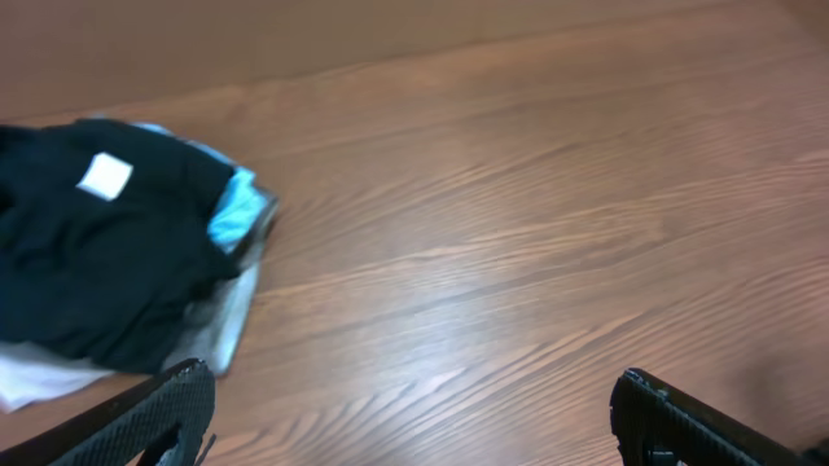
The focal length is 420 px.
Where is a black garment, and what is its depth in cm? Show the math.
Pixel: (108, 263)
Endpoints: (119, 123), (119, 369)
Apparent size = 369 - 123 = 246 px
True size ≈ 21.9 cm
Distance from the camera = focal length * true size / apparent size = 420 * 21.9 / 246 = 37.4 cm
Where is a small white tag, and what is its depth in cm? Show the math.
Pixel: (105, 180)
Endpoints: (97, 195), (114, 157)
Apparent size = sqrt((114 - 97)^2 + (195 - 157)^2) = 42 px
True size ≈ 3.5 cm
Distance from the camera = focal length * true size / apparent size = 420 * 3.5 / 42 = 35.0 cm
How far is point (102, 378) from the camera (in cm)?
48.3
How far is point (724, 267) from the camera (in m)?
0.610
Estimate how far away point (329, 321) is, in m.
0.537
